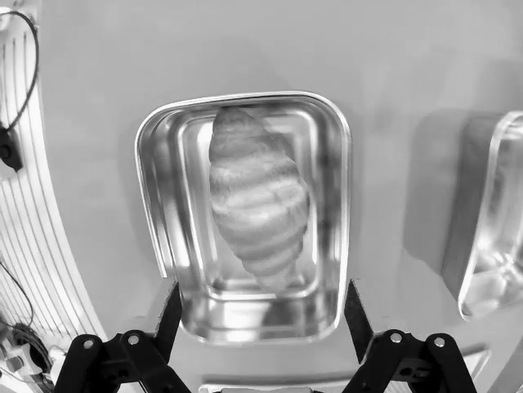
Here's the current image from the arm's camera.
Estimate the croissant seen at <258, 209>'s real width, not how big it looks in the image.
65 mm.

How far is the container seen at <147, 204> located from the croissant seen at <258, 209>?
71 mm.

